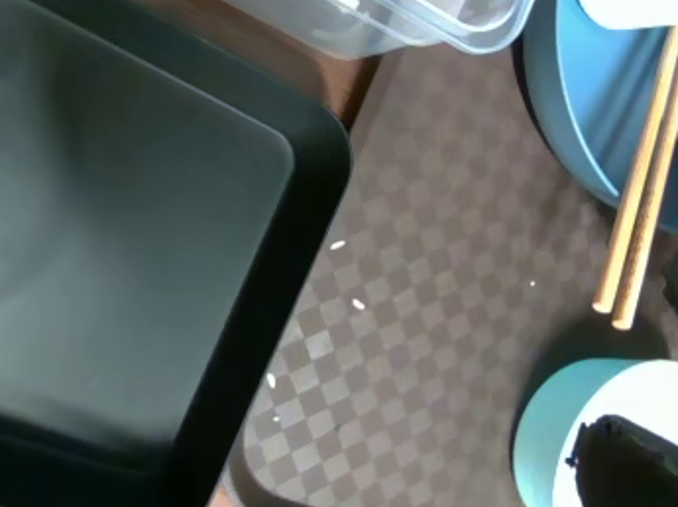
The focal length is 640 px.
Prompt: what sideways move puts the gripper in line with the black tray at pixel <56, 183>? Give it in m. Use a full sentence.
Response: The left-right offset of the black tray at pixel <56, 183> with respect to the end effector is 0.090m to the left.

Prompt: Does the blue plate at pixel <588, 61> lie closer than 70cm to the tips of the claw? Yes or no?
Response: Yes.

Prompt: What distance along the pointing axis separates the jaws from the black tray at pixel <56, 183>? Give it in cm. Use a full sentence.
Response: The forward offset of the black tray at pixel <56, 183> from the gripper's fingertips along the approach axis is 17.2cm.

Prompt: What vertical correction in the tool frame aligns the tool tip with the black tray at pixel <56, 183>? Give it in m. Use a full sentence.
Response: The up/down offset of the black tray at pixel <56, 183> from the tool axis, in the tool frame, is 0.027m down.

